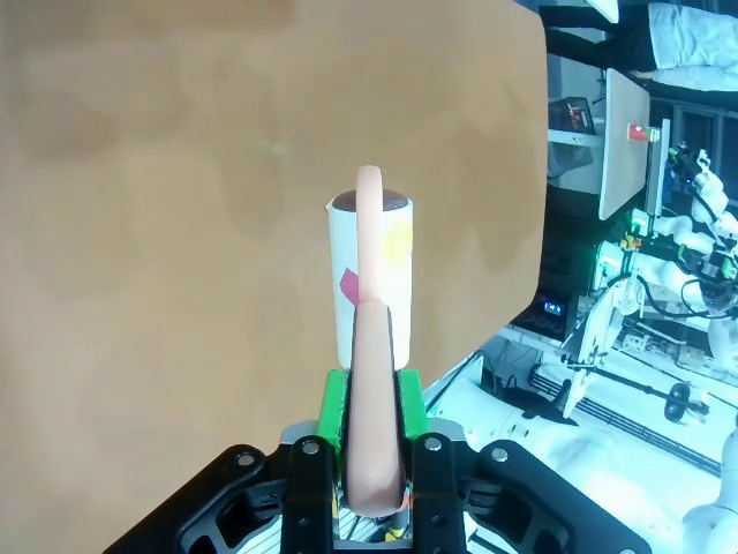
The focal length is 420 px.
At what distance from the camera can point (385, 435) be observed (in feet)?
0.38

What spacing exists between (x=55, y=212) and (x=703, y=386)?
4708mm

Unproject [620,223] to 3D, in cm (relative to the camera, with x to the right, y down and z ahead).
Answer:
(124.6, -29.7, 178.6)

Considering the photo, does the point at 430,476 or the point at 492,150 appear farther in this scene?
the point at 492,150

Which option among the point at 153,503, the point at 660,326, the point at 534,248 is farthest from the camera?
the point at 660,326

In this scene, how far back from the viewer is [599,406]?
3.16 m

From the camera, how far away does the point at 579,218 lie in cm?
166.3

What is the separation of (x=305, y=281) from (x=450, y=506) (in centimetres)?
33.0

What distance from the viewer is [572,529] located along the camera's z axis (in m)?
0.07

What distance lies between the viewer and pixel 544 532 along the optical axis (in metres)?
0.08

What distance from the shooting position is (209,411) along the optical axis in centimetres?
35.4

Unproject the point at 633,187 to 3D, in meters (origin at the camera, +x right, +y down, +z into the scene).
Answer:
(1.357, -0.491, 1.798)

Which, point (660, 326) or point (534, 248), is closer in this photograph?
point (534, 248)

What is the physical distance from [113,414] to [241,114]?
0.27m

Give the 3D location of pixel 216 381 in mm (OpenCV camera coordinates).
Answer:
(-137, 88, 354)

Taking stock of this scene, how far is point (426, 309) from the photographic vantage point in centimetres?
56.2

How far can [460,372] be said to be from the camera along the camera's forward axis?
878 millimetres

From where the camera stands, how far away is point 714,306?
58.7 cm

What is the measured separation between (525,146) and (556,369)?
2.56 metres

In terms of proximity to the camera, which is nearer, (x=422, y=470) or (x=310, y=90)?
(x=422, y=470)

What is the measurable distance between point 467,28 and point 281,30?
0.30 m

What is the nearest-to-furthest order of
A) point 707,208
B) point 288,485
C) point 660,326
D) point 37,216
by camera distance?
1. point 288,485
2. point 37,216
3. point 707,208
4. point 660,326

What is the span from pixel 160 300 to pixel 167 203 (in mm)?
75
